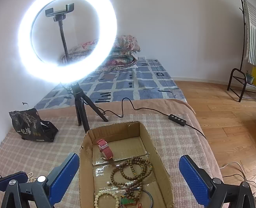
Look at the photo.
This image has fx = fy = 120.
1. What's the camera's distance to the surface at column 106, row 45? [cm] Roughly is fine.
I'd say 25 centimeters.
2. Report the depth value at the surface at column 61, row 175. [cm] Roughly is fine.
The depth is 7 centimeters.
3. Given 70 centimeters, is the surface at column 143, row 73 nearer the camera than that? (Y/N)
N
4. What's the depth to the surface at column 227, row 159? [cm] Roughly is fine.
The surface at column 227, row 159 sits about 52 centimeters away.
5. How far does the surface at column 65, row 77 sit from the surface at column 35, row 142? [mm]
About 326 millimeters apart.
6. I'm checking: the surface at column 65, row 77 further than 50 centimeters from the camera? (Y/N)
N
